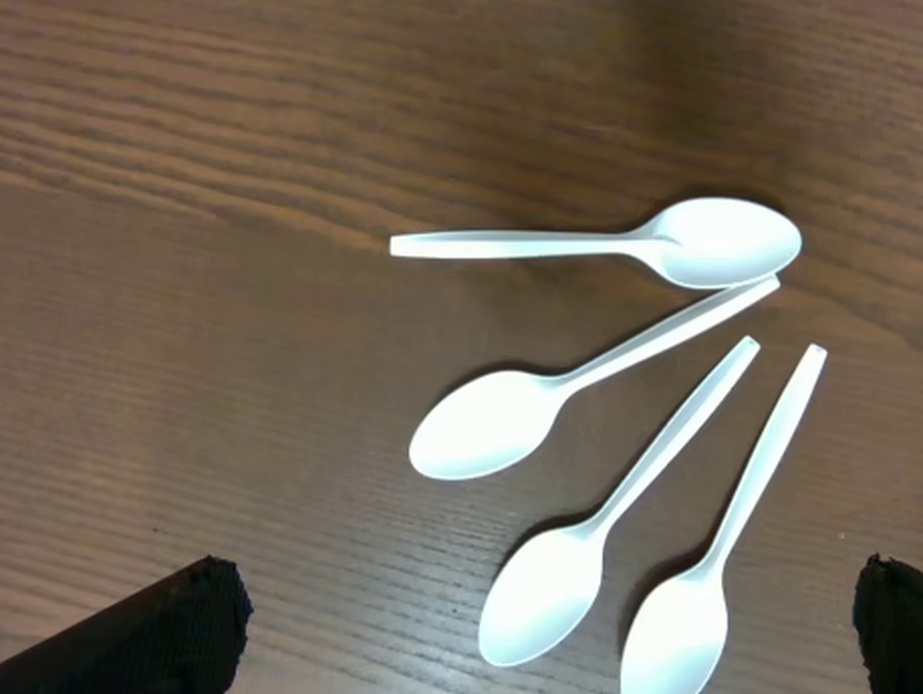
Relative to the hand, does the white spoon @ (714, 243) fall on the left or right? right
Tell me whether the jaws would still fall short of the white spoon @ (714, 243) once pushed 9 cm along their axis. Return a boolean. true
